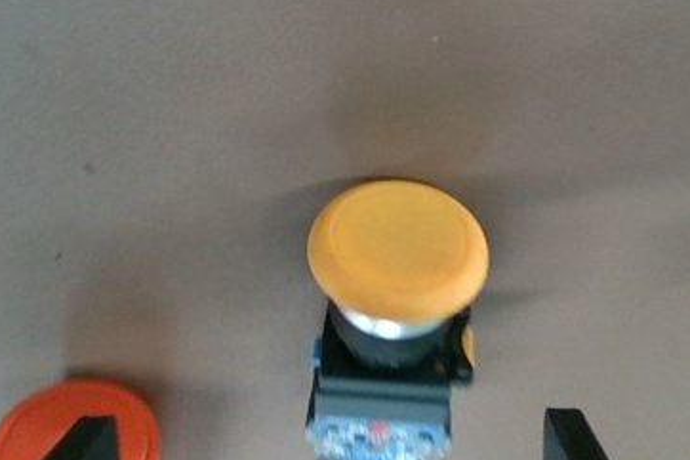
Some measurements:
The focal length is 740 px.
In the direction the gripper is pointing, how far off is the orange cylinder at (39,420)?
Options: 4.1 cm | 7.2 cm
4.1 cm
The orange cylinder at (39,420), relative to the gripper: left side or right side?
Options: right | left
left
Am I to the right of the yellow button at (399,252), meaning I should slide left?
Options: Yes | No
No
